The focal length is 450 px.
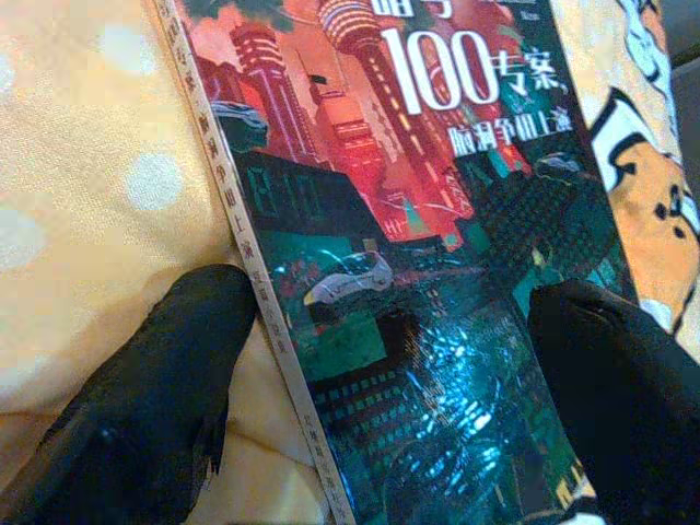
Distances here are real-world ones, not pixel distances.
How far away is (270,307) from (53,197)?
0.044 m

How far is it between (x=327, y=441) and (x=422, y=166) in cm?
7.3

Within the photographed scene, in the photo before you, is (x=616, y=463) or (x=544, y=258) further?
(x=544, y=258)

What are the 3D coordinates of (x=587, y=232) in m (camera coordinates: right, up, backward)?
(0.086, 0.012, -0.163)

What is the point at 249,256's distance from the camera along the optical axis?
0.311 feet

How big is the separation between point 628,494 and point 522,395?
0.212 feet

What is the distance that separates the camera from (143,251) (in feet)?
0.287

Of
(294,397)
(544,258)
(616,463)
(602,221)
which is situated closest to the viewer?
(616,463)

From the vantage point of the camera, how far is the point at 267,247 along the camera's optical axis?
0.305 feet

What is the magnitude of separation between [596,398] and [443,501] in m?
0.053

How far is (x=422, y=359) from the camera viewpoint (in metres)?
0.112

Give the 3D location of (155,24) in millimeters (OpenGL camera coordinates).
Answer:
(-39, 48, -88)

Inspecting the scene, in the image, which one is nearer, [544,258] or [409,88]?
[409,88]

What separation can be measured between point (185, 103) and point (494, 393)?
0.351 ft

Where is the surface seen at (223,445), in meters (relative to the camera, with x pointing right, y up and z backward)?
(-0.027, -0.038, -0.092)

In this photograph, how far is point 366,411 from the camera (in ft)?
0.335

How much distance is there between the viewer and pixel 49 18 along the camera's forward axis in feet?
0.254

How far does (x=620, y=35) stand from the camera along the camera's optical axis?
9.79 inches

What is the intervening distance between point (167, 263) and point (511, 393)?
9.9cm

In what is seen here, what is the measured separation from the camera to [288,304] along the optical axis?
0.310ft

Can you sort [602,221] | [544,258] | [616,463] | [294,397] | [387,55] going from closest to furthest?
[616,463], [294,397], [387,55], [544,258], [602,221]

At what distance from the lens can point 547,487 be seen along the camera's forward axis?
0.430ft

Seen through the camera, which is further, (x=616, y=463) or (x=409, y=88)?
(x=409, y=88)
